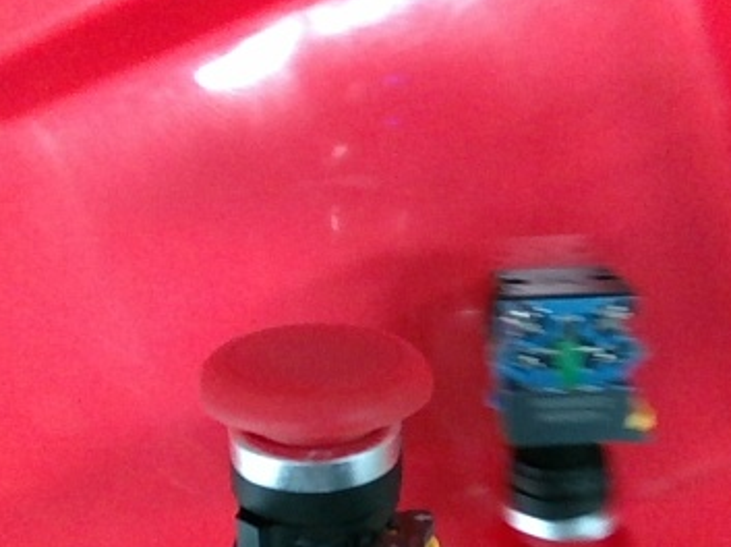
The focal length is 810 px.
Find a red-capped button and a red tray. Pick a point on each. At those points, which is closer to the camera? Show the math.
Red-capped button: at (307, 384), depth ≈ 12.6 cm
Red tray: at (454, 32), depth ≈ 19.9 cm
Compare the depths: 12.6 < 19.9
Closer: red-capped button
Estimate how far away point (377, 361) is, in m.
0.134
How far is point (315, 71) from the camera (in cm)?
20.3
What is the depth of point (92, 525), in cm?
24.6
